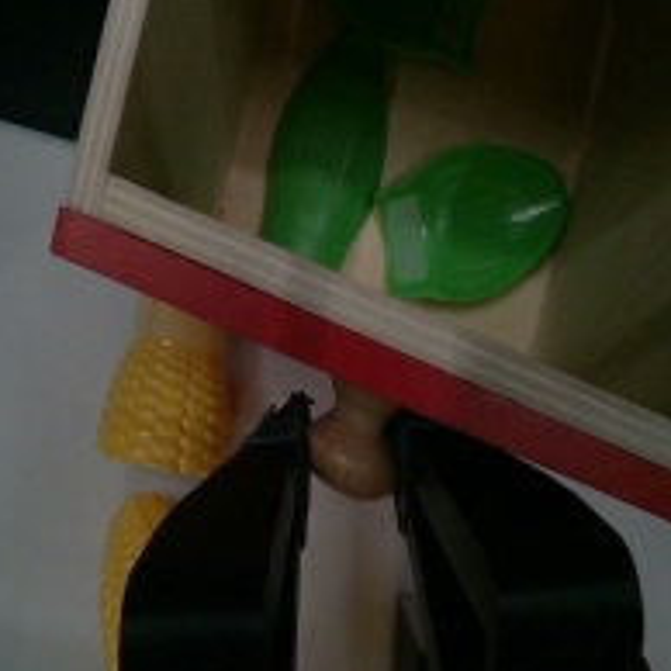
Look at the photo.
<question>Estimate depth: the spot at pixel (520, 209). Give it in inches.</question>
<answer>6.2 in</answer>
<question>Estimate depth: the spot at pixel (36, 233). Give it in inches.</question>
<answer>6.6 in</answer>
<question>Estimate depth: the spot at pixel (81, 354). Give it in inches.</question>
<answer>6.6 in</answer>
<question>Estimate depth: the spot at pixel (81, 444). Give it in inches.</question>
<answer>6.6 in</answer>
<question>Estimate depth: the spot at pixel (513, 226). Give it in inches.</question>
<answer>6.2 in</answer>
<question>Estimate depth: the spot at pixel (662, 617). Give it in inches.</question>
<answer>6.9 in</answer>
